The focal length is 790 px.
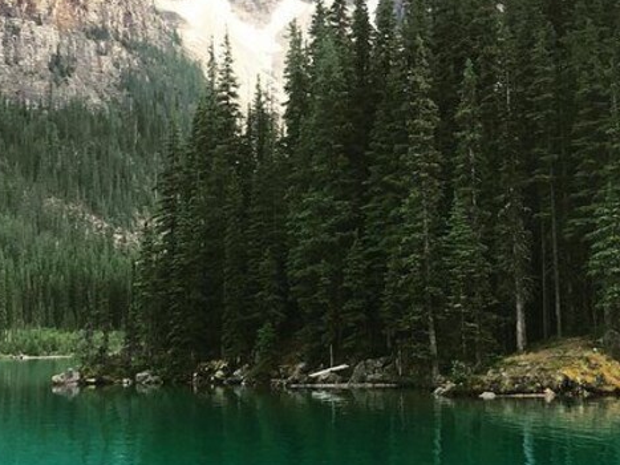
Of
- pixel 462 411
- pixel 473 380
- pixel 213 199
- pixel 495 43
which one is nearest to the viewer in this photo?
pixel 462 411

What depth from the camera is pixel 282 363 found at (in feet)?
200

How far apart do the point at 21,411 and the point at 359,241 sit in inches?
1001

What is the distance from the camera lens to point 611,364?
45.5 m

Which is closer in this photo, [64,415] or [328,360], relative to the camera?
[64,415]

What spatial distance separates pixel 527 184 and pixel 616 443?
2719cm

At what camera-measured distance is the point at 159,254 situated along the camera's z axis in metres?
74.7

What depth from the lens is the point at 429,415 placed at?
121ft

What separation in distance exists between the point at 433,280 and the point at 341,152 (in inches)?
601

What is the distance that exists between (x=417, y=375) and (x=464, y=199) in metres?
11.9

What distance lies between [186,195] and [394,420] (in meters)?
44.6

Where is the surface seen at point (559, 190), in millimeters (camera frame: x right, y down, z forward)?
(17090, -2822, 55609)

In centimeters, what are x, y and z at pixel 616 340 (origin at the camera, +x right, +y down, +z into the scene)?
(1803, 641, 4741)

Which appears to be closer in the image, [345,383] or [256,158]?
[345,383]

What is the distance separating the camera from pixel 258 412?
4043 centimetres

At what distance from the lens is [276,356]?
2430 inches

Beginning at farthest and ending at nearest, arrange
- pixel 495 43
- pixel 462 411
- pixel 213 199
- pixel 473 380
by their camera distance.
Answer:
pixel 213 199 → pixel 495 43 → pixel 473 380 → pixel 462 411

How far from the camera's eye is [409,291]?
50.5 meters

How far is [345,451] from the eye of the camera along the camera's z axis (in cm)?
2694

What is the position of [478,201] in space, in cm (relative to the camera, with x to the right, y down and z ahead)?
(1117, -203, 5351)

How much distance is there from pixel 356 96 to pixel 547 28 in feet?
48.7

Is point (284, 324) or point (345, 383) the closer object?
point (345, 383)

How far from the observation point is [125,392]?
5967 cm
